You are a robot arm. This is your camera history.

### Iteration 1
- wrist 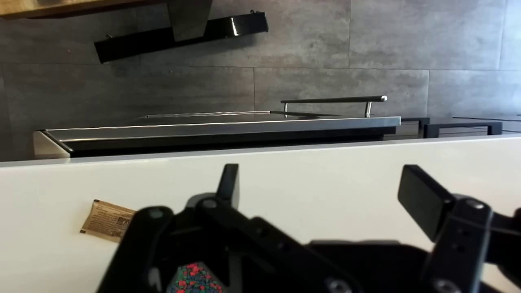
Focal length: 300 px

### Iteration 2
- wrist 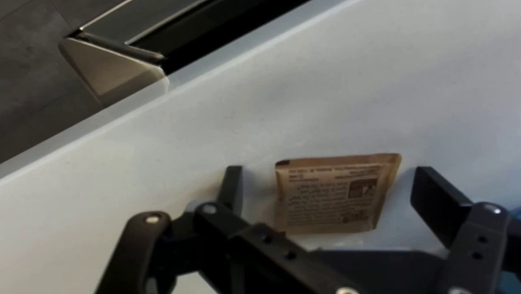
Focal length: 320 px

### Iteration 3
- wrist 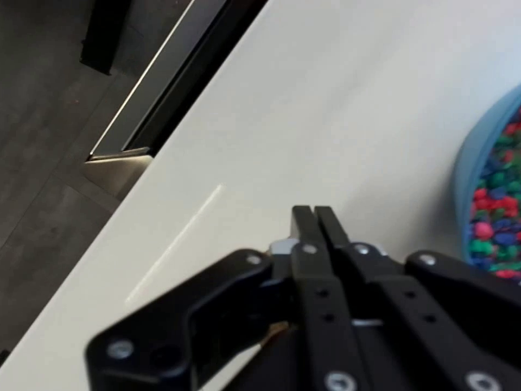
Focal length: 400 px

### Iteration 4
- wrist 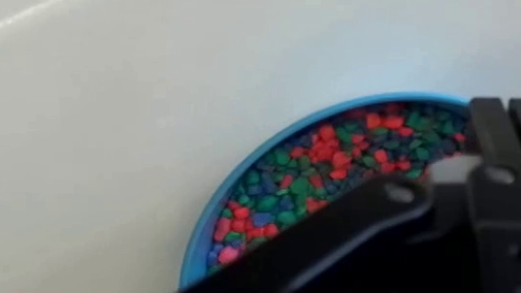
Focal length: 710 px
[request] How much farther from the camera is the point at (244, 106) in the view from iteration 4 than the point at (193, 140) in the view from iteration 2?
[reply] 7.5 inches
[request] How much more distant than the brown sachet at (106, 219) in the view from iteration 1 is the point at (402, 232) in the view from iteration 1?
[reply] approximately 5.2 inches
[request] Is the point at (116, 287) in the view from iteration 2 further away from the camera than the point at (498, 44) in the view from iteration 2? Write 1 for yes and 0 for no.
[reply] 0
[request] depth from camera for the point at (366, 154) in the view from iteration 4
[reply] approximately 12.1 inches
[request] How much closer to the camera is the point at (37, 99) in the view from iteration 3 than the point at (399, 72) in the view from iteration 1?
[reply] 14.3 inches
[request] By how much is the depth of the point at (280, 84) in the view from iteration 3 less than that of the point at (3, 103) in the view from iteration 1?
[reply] 35.9 inches
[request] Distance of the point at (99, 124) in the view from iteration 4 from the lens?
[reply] approximately 13.2 inches
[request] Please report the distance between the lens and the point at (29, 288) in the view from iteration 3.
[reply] approximately 50.6 inches
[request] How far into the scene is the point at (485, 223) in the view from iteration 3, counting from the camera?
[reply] approximately 9.2 inches
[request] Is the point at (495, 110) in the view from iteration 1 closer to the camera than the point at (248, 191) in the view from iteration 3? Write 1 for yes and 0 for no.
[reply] 0
